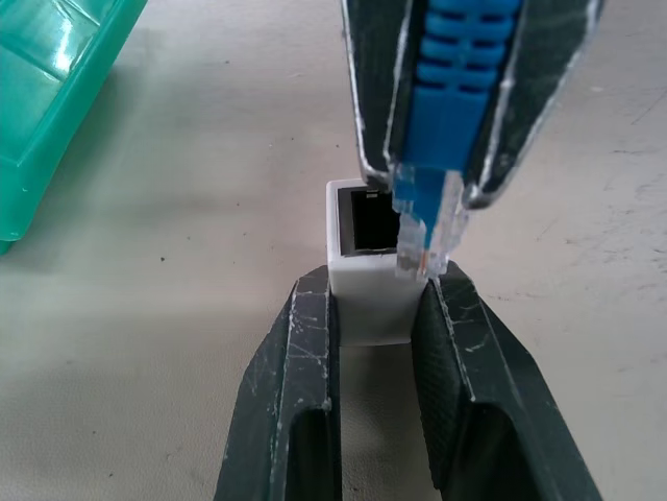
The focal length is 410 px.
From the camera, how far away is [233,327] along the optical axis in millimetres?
103

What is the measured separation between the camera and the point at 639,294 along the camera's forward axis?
0.329 feet

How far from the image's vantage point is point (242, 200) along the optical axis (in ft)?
0.41

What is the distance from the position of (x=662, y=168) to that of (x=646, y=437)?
0.263 feet

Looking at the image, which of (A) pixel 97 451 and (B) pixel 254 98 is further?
(B) pixel 254 98

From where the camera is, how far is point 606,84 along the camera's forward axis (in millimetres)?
141

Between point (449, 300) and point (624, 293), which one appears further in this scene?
point (624, 293)

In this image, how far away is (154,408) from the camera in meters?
0.10

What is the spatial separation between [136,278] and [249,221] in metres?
0.04

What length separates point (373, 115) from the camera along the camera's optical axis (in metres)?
0.05

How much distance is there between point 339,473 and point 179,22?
0.644 feet

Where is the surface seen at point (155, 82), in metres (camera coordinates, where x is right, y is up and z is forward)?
(-0.071, 0.068, 0.163)

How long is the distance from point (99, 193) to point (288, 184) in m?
0.06

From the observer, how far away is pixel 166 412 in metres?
0.09

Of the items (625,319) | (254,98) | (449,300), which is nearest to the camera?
(449,300)

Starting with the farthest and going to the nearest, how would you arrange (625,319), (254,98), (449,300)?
(254,98) > (625,319) > (449,300)

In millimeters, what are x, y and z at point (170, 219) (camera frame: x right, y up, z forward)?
(-49, 10, 124)

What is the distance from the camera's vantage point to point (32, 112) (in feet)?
0.38

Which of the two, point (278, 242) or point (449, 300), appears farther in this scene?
point (278, 242)

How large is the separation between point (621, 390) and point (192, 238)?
113 millimetres

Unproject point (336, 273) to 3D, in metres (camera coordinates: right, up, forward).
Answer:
(0.001, -0.004, 0.076)

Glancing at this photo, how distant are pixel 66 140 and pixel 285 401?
11.3 cm

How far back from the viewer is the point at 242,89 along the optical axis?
0.516 feet
